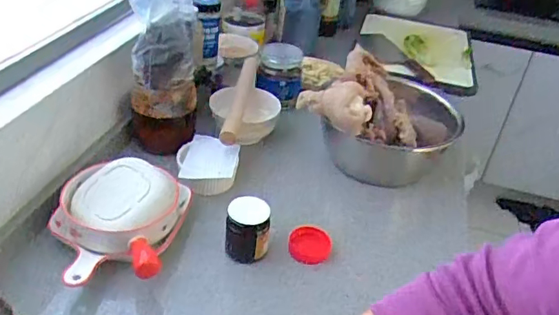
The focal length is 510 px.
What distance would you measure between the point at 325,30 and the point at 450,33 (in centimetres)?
33.9

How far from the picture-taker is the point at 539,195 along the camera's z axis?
5.756 ft

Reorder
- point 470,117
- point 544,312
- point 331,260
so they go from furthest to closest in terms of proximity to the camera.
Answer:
point 470,117
point 331,260
point 544,312

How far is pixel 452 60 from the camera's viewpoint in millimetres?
1221

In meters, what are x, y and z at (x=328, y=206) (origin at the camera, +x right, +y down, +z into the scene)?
(0.074, 0.075, 0.778)

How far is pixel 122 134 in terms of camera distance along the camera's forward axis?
2.643ft

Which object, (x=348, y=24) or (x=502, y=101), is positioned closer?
(x=348, y=24)

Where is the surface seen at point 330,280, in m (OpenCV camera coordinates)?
(0.069, 0.167, 0.698)

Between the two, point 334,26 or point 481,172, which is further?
point 481,172

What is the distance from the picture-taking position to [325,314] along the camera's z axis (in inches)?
25.86

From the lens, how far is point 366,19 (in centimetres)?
127.9

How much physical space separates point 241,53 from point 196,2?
0.528ft

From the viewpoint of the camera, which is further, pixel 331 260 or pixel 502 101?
pixel 502 101

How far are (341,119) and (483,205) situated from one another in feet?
3.730

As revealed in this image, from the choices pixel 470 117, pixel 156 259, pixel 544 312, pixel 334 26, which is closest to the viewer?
pixel 544 312

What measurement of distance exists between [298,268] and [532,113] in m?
1.293

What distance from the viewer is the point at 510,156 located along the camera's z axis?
5.600ft

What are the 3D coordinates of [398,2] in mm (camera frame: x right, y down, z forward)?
(294, -382, 1270)

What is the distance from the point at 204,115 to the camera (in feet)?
2.771

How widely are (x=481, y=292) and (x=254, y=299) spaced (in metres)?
0.368

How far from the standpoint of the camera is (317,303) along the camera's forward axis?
669 millimetres

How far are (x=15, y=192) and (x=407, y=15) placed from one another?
1010mm

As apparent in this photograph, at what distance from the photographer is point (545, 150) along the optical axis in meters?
1.707
